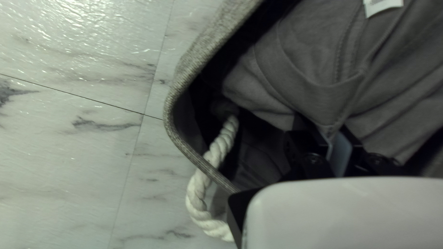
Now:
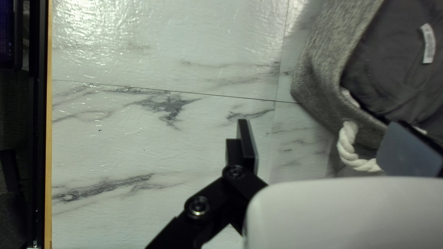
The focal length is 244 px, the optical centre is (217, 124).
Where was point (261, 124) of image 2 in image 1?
[121, 141]
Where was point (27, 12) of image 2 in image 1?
out of view
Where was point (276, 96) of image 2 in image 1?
[145, 109]
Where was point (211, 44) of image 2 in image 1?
[62, 22]
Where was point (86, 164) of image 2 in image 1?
out of view
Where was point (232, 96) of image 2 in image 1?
[83, 96]
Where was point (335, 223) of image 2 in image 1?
on the gripper
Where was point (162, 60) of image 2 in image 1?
out of view
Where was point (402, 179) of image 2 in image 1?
on the gripper
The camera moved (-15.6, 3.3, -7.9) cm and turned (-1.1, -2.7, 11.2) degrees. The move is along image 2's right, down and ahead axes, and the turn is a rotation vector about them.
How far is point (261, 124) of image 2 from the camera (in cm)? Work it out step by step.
In image 1: (121, 141)
Lens distortion: small
With the camera's turn undone = (121, 141) rotated by (1.1, 2.7, -11.2) degrees = (139, 153)
Shift in x = 139 - 261 = -122 px
Pixels from centre = 139 - 217 = -78 px
Depth = (focal length * move right - pixels from centre * move ahead) / shift = (244 * (-15.6) - (-78) * (-7.9)) / (-122) = (-3806.4 - 616.2) / (-122) = -4422.6 / (-122) = 36.3 cm
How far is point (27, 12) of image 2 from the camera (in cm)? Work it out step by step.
In image 1: out of view, so can't triangulate
Estimated depth: about 30.7 cm
